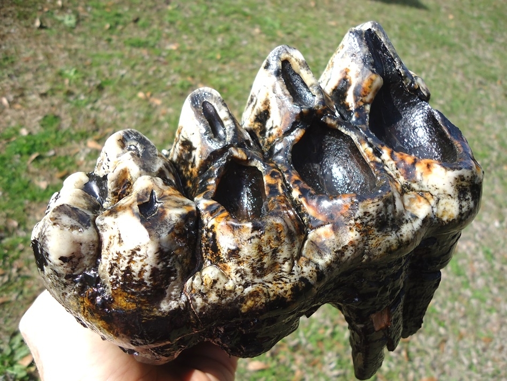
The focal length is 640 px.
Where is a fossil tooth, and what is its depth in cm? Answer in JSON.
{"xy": [245, 233], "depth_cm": 23.0}
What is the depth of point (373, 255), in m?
0.24
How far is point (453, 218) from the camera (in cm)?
26.0
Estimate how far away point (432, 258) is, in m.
0.29
